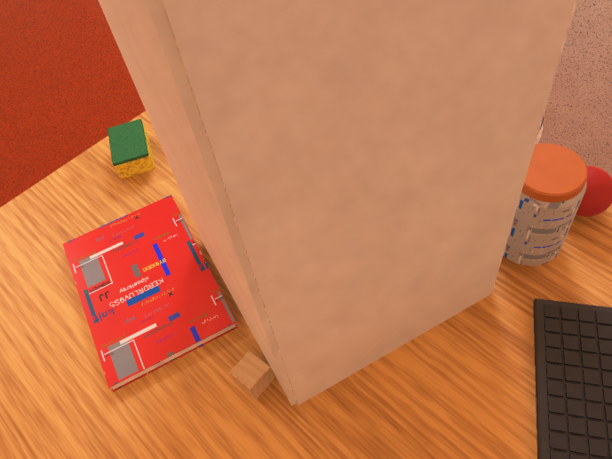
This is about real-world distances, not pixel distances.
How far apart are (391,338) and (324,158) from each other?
0.34 metres

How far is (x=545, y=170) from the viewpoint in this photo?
65.2 cm

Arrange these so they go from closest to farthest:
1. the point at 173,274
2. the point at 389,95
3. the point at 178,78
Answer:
1. the point at 178,78
2. the point at 389,95
3. the point at 173,274

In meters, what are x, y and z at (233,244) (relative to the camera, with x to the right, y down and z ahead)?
(-0.052, 0.011, 0.413)

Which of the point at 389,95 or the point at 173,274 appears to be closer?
the point at 389,95

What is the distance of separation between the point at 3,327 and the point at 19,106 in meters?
1.81

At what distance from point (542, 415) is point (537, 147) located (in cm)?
29.8

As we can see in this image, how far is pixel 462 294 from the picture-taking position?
2.229 ft

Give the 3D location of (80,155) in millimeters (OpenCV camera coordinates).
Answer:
(-374, -122, 958)

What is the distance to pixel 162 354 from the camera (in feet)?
2.33

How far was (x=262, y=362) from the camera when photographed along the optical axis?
66.8 cm

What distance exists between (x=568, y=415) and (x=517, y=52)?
0.40 metres

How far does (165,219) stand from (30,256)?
0.671 feet

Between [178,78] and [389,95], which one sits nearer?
[178,78]

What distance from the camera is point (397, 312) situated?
62.3cm

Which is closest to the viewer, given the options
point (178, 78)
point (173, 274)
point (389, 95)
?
point (178, 78)

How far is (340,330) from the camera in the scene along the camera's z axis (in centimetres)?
58.6

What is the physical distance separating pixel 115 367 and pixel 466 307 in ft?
1.43

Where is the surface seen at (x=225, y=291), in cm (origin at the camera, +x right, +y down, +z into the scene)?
(-10.7, 8.3, 77.1)

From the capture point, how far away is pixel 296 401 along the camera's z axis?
66.8 cm

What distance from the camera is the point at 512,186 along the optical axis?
21.69 inches

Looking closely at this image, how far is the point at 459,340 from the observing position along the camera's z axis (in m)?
0.69
